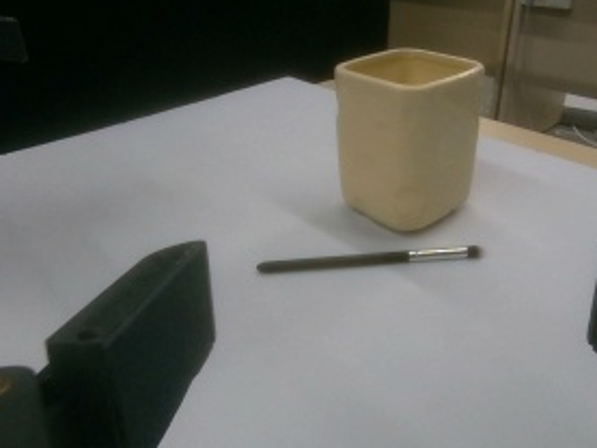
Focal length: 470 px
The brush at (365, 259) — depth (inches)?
12.5 in
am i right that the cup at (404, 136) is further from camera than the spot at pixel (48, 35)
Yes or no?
no
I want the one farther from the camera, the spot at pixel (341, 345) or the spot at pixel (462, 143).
the spot at pixel (462, 143)
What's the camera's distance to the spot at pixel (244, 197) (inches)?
16.1 in
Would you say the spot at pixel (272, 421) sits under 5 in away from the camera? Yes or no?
no
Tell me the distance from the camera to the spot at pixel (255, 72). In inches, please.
41.4 in
